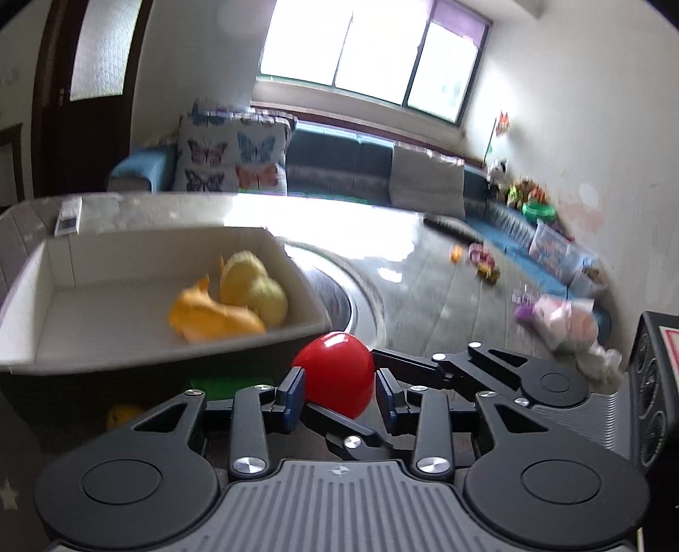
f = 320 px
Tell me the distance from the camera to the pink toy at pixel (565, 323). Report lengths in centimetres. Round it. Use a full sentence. The pink toy at pixel (565, 323) lies at roughly 40 centimeters from the camera.
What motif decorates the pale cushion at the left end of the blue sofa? Butterflies in several colours
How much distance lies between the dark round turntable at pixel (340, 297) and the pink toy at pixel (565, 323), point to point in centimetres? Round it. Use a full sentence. The distance separating the dark round turntable at pixel (340, 297) and the pink toy at pixel (565, 323) is roughly 35 centimeters.
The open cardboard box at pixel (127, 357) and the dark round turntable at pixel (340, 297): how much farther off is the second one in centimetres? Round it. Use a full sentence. Subtracting the depth of the open cardboard box at pixel (127, 357) from that of the dark round turntable at pixel (340, 297) gives 25 centimeters.
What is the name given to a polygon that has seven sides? A heptagon
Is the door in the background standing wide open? No, the door is closed.
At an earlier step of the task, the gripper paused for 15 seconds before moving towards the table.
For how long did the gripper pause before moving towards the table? 15 seconds
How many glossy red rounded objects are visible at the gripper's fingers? There is one glossy red rounded object.
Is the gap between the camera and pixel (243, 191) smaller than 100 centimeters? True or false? False
